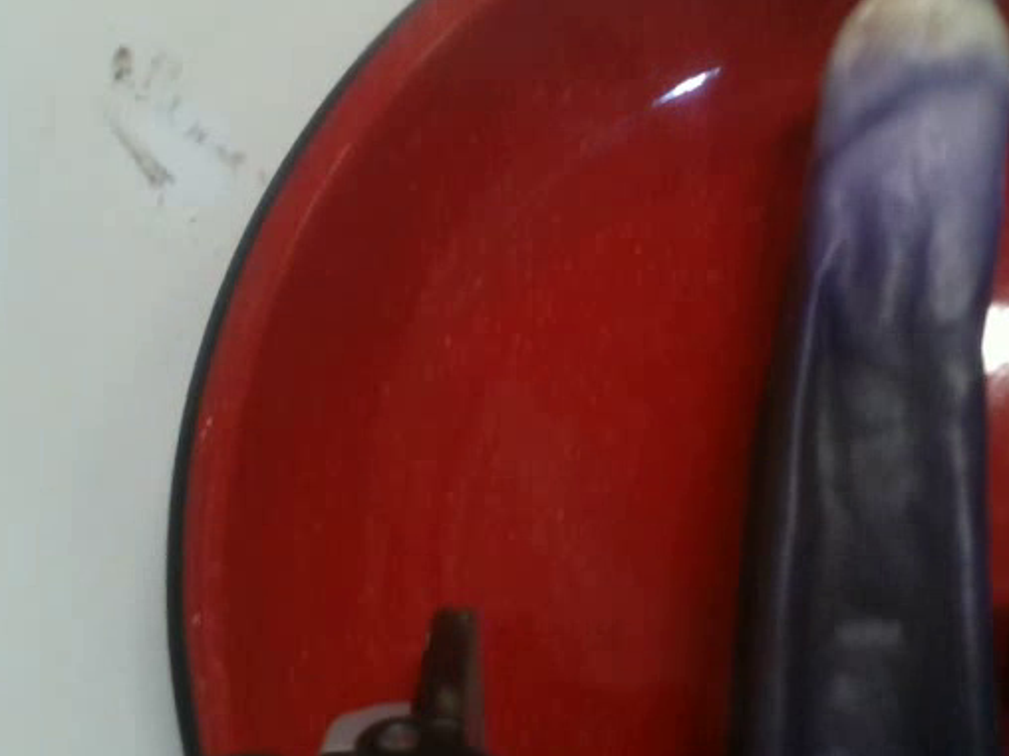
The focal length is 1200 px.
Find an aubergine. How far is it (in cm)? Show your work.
Position in the image: (866, 667)
Opposite edges: (771, 383), (983, 386)
Apparent size = sqrt((983 - 771)**2 + (386 - 383)**2) = 212 px
Real size ~ 3.1 cm
Depth = focal length * real size / apparent size = 1200 * 3.1 / 212 = 17.5 cm
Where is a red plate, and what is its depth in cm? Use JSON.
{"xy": [479, 379], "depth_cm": 21.1}
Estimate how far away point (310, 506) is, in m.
0.195
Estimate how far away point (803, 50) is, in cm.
21.2
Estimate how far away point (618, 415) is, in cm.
20.9
